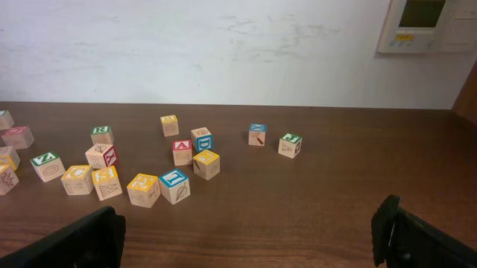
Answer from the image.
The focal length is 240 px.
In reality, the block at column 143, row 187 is 4.5cm wide.
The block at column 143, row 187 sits 31.4cm from the camera.
